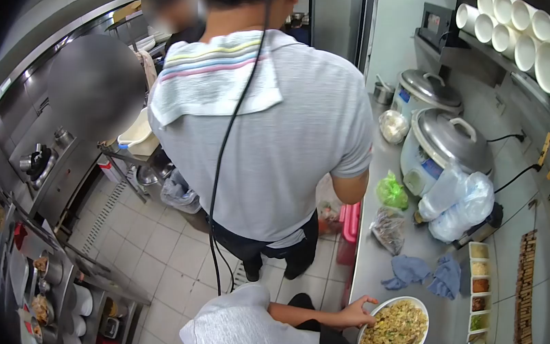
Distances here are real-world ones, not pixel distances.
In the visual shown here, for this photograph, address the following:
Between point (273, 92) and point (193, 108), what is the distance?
12.0 centimetres

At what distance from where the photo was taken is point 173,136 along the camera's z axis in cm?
34.6

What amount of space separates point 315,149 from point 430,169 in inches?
23.60

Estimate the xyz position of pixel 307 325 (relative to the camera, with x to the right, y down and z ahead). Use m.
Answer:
(0.059, 0.322, 0.353)

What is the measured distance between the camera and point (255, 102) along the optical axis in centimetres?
25.3

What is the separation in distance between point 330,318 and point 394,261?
0.363 metres

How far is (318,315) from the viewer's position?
373 mm

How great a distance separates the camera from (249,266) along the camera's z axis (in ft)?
3.847

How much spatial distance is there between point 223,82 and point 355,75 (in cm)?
18.3

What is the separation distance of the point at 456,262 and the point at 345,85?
2.605ft

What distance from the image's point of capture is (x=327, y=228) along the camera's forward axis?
1.424 m

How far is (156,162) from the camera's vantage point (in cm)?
117.9

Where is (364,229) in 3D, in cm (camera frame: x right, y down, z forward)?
(32.4, 20.9, 69.8)

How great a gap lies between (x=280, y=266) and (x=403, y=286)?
3.243 feet

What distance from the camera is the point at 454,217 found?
0.519 meters

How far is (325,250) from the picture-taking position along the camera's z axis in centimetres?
141.6

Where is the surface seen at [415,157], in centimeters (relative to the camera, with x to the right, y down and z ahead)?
(54.2, -6.1, 68.2)

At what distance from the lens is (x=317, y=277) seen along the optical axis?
1.299m
